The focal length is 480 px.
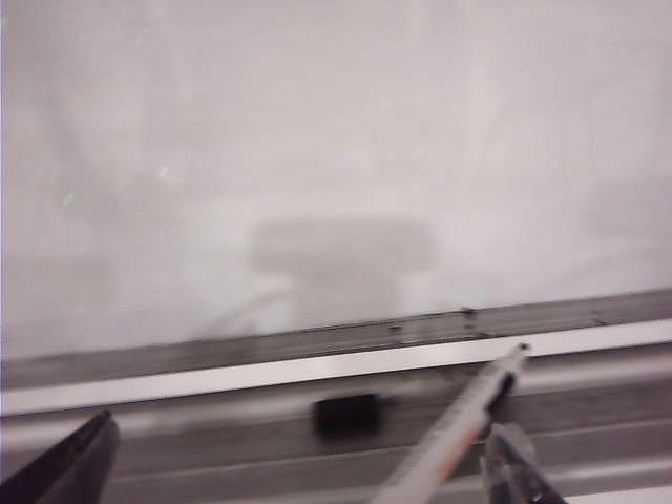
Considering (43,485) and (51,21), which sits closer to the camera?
(43,485)

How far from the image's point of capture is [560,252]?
22.1 centimetres

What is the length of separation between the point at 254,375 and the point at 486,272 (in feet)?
0.419

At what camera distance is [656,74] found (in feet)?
0.588

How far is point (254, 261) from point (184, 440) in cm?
9.6

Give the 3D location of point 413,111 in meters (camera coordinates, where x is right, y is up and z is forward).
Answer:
(0.027, 0.054, 0.185)

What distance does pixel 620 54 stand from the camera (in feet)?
0.575

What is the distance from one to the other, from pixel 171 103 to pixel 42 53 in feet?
0.152

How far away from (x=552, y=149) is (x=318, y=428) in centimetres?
16.3

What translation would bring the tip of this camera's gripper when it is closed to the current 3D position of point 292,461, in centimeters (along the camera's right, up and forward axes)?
(-1.3, -5.8, 12.0)

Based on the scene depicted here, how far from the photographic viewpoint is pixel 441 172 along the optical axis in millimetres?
198

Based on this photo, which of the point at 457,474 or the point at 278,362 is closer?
the point at 457,474

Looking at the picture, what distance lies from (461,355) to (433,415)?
0.034 metres

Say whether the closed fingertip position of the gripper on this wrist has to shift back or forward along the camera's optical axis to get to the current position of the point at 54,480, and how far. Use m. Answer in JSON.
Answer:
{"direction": "back", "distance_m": 0.020}

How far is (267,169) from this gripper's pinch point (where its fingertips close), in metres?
0.124

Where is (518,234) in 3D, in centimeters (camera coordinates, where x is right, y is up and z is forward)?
(7.9, 0.7, 21.5)

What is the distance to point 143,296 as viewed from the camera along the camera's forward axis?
227mm

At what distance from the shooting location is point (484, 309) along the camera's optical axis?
23.6 cm

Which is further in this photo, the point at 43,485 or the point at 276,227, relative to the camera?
the point at 276,227

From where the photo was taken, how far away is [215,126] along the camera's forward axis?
0.609 ft

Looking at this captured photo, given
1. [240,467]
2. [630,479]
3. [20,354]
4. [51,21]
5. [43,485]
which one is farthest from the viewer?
[20,354]

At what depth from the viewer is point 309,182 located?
199 mm

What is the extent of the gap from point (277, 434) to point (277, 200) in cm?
11.3

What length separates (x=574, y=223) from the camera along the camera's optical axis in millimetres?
213

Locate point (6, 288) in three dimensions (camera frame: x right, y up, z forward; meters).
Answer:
(-0.155, -0.018, 0.222)

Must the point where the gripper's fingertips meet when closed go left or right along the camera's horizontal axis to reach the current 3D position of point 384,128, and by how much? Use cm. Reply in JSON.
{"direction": "right", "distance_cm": 2.6}

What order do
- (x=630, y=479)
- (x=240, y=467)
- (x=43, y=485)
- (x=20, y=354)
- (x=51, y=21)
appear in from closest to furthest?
(x=43, y=485)
(x=51, y=21)
(x=630, y=479)
(x=240, y=467)
(x=20, y=354)
